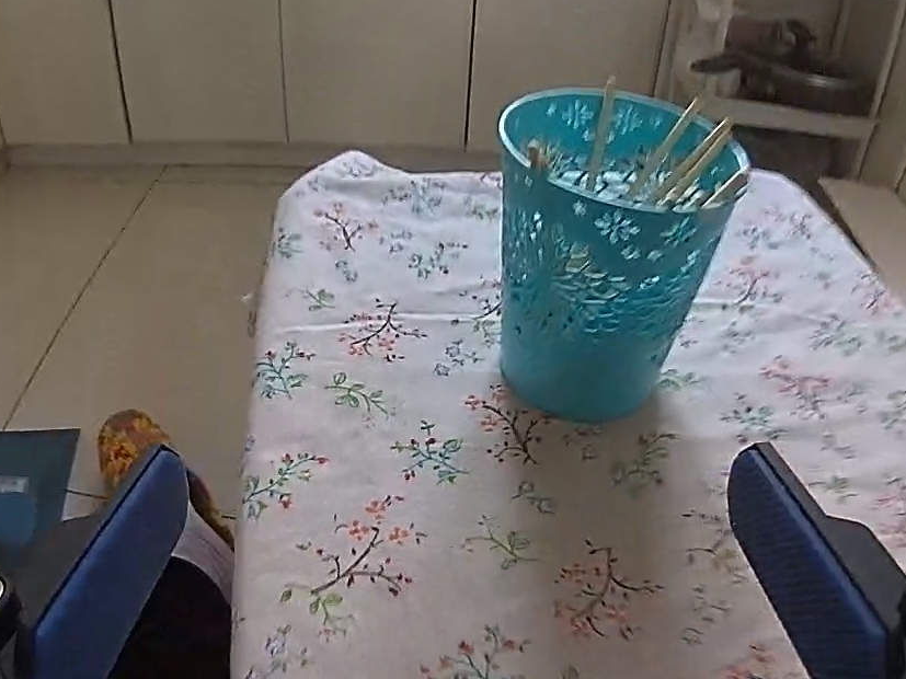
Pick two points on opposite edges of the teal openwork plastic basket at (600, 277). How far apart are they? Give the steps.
True size ≈ 19.2 cm
Opposite edges: (616, 98), (619, 416)
Size in the image = √((619 - 616)² + (416 - 98)²) = 318 px
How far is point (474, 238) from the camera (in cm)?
53.4
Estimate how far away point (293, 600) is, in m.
0.286
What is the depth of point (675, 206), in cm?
29.2
